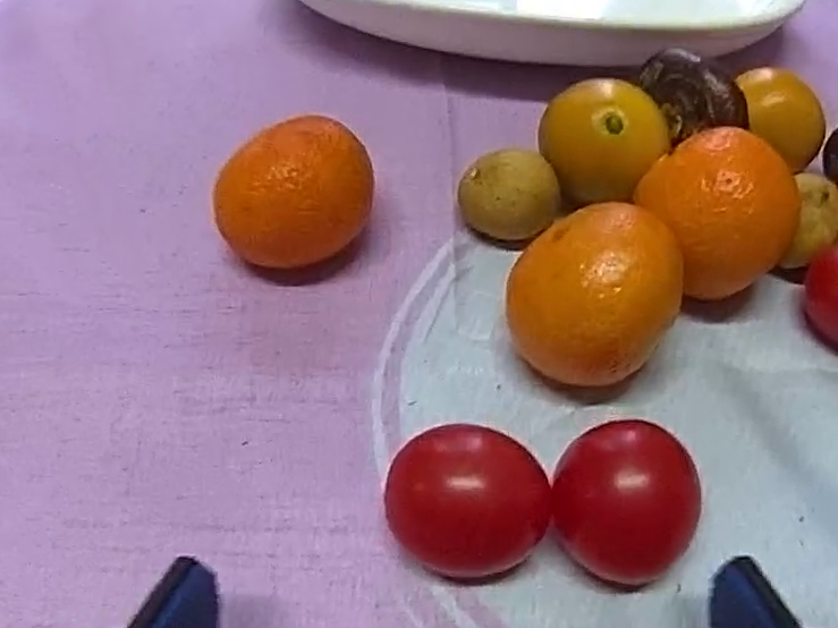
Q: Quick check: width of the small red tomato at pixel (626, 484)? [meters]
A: 0.028m
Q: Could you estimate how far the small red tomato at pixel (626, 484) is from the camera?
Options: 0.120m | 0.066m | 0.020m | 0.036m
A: 0.120m
